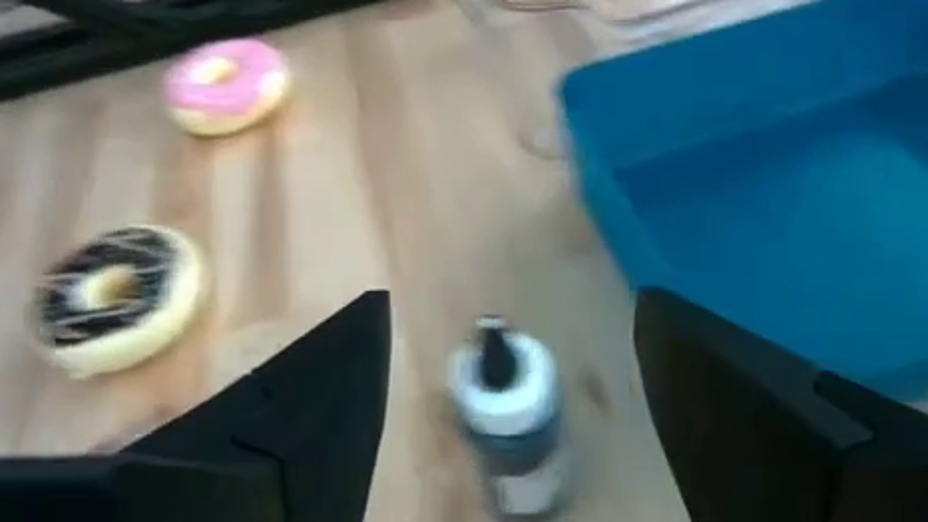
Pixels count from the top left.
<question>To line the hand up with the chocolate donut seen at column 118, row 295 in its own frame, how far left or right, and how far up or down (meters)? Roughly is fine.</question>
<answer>The sideways and vertical offset from the gripper's axis to the chocolate donut seen at column 118, row 295 is 0.18 meters left and 0.09 meters down.</answer>
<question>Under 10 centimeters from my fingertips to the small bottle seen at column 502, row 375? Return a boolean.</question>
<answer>True</answer>
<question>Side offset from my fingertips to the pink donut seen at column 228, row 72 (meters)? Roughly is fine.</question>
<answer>Taken left-right from the claw, the pink donut seen at column 228, row 72 is located 0.18 meters left.</answer>
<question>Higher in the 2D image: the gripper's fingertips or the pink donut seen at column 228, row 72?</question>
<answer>In the 2D image, the pink donut seen at column 228, row 72 appears higher than the gripper's fingertips.</answer>
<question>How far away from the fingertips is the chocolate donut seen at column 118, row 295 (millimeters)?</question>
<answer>Measured from the fingertips, the chocolate donut seen at column 118, row 295 is 278 millimeters away.</answer>
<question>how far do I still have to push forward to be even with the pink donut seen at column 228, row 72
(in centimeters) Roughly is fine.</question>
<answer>Along the gripper's pointing direction, the pink donut seen at column 228, row 72 lies ahead of the fingertips by 35 centimeters.</answer>
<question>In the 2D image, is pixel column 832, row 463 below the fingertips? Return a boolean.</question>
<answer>True.</answer>
